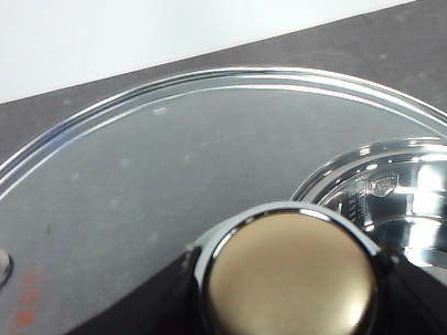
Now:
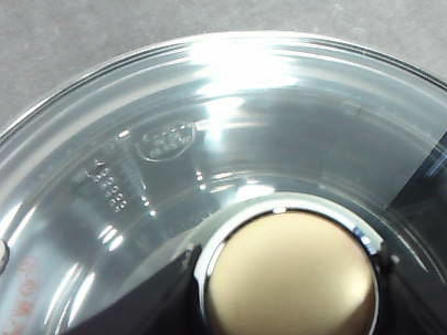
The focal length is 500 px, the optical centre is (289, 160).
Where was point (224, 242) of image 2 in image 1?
moved
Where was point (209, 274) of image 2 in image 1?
moved
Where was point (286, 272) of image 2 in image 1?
moved
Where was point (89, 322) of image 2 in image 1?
on the gripper
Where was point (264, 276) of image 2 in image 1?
moved
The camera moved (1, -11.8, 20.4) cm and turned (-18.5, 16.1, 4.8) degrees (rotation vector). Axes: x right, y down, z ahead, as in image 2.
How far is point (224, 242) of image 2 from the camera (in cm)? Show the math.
Same point in image 1: it moved, so can't triangulate
Depth ≈ 11.6 cm
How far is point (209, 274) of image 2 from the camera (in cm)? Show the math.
Same point in image 1: it moved, so can't triangulate
Depth ≈ 11.4 cm
